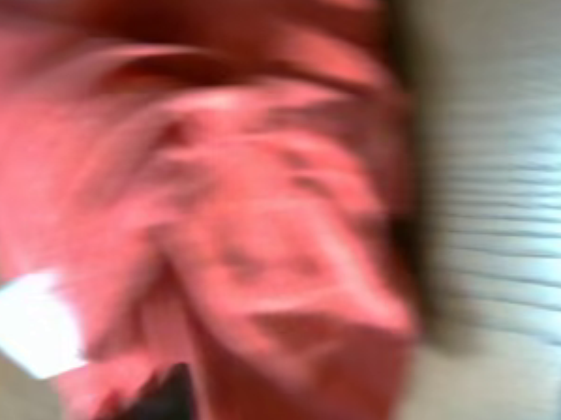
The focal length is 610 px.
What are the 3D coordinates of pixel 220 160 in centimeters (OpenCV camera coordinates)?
(-1.4, -1.2, 15.0)

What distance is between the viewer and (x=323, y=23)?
0.149m

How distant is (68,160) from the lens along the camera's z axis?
156 mm

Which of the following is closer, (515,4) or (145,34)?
(515,4)

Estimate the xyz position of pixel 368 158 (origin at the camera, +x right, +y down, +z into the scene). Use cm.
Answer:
(2.3, -1.3, 15.4)

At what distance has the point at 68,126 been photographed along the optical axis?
155mm

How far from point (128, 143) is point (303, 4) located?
53 mm

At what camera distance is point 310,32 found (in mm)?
147

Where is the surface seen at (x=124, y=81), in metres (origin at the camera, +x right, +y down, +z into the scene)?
(-0.036, -0.030, 0.150)

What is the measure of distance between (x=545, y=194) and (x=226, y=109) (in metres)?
0.086

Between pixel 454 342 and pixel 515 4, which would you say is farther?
pixel 454 342

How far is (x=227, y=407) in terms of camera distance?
16.1 cm

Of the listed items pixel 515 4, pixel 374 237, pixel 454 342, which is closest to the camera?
pixel 515 4

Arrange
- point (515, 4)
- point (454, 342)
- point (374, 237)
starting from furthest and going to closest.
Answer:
point (454, 342) > point (374, 237) > point (515, 4)

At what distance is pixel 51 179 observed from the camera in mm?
159

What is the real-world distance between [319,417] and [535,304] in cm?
7.0

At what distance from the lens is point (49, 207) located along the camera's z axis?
16.0cm

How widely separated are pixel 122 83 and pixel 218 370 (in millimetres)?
75

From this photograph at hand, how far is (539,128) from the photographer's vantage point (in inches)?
5.84

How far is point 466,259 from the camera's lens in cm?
18.3

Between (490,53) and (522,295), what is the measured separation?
0.240 ft
